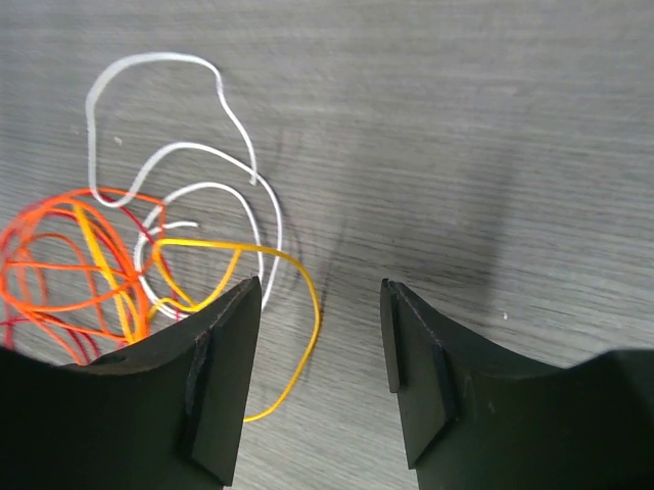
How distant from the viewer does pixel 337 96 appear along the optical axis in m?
0.160

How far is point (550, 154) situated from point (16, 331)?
322 millimetres

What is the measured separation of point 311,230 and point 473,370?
0.112 meters

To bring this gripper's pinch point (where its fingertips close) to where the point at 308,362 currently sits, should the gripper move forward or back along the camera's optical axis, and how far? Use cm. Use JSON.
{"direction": "forward", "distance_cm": 2.9}

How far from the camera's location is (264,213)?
17.9 centimetres

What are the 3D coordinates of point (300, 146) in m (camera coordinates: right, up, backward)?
(-0.012, 0.041, -0.169)

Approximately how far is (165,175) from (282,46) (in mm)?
85

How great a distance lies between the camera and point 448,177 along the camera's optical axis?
0.147 metres

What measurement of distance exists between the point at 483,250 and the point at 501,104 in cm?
5.1

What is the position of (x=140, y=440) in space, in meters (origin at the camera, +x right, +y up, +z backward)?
(-0.029, -0.030, -0.061)

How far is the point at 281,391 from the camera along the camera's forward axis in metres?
0.185

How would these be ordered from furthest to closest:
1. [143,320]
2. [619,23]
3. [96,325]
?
[96,325], [143,320], [619,23]

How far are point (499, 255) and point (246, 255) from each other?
0.107m

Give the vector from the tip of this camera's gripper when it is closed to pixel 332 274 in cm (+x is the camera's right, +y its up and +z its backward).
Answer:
(0.5, 0.6, -1.9)

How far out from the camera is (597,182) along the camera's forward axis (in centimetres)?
12.9

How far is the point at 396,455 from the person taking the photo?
0.166 m

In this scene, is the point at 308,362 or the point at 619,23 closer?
the point at 619,23

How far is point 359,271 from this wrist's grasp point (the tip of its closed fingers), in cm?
2.2

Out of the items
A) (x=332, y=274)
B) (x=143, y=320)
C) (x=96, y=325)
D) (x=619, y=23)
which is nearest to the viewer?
(x=619, y=23)

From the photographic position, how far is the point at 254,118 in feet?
0.578

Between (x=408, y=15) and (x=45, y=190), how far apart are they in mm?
224

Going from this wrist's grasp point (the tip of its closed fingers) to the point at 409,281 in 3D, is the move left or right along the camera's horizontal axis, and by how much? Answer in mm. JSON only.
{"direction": "right", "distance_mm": 34}

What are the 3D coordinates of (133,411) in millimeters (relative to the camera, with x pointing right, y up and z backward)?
(-27, -23, -55)

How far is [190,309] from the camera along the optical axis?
0.197 meters

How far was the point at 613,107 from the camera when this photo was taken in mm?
125

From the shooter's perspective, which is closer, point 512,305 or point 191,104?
point 512,305

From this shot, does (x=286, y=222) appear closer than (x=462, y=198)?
No
